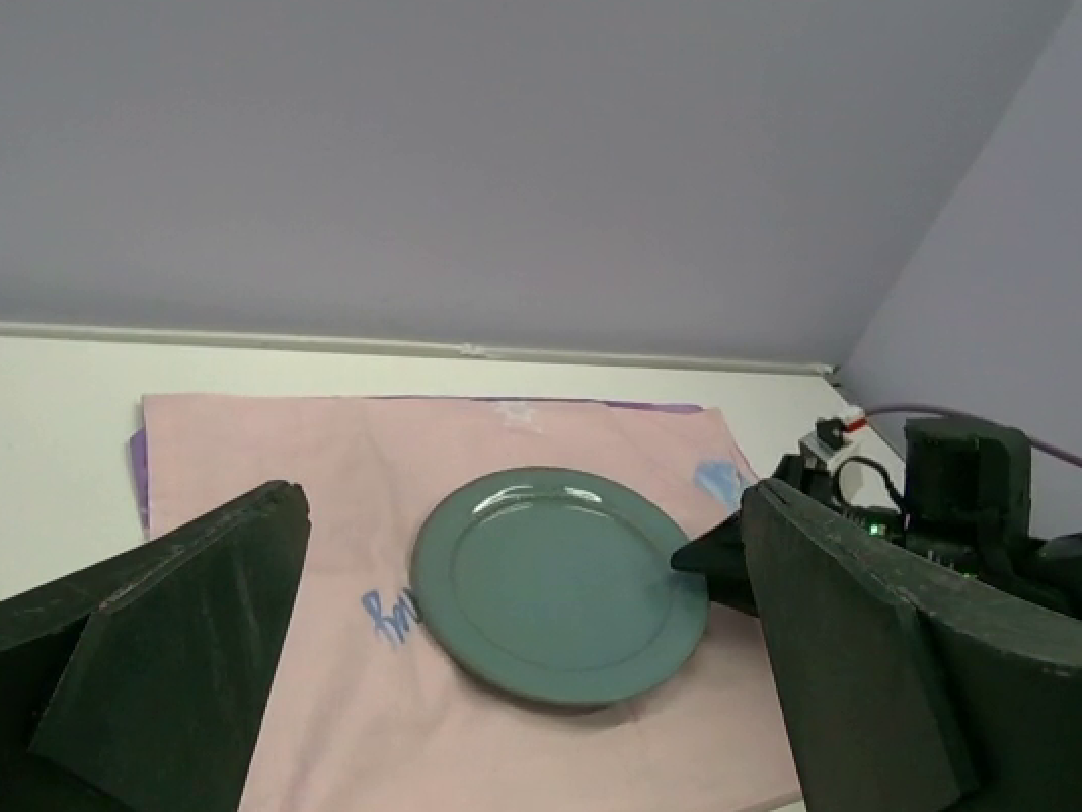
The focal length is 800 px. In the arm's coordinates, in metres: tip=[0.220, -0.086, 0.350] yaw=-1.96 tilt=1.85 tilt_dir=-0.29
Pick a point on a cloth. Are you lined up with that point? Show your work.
Cloth: pixel (394, 766)
Where the gripper would land if lowered vertically: below the image
Error right in the image ≈ 0.017 m
Error up in the image ≈ 0.143 m
Image right, in the arm's axes = (cos(yaw), sin(yaw)) = (cos(-1.96), sin(-1.96)) = (-0.379, -0.925)
Image up, in the arm's axes = (-sin(yaw), cos(yaw)) = (0.925, -0.379)
Move = error right × image right + error up × image up = 0.017 × (-0.379, -0.925) + 0.143 × (0.925, -0.379) = (0.126, -0.070) m
New position = tip + move = (0.220, -0.086) + (0.126, -0.070) = (0.346, -0.156) m
Length of the move = √(0.126² + (-0.070)²) = 0.144 m
Lined up (within 0.02 m)? 0.144 ≥ 0.02, so no
